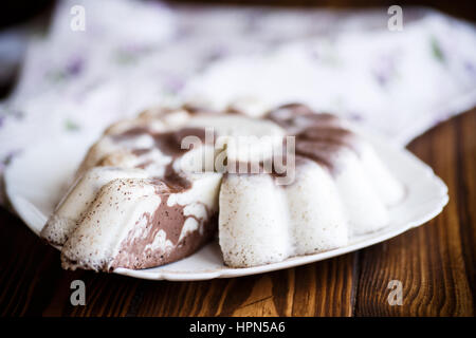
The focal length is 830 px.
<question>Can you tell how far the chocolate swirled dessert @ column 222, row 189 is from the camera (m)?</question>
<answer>About 0.502 m.</answer>
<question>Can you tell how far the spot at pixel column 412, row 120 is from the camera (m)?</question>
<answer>About 0.704 m.</answer>
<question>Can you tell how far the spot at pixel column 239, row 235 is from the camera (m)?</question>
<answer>About 0.491 m.</answer>
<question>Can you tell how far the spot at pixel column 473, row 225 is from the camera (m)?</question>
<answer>About 0.550 m.</answer>
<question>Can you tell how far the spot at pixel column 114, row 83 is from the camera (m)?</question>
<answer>About 0.728 m.</answer>
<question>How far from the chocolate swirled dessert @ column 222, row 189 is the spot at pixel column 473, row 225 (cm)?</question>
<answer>About 17.3 cm.</answer>
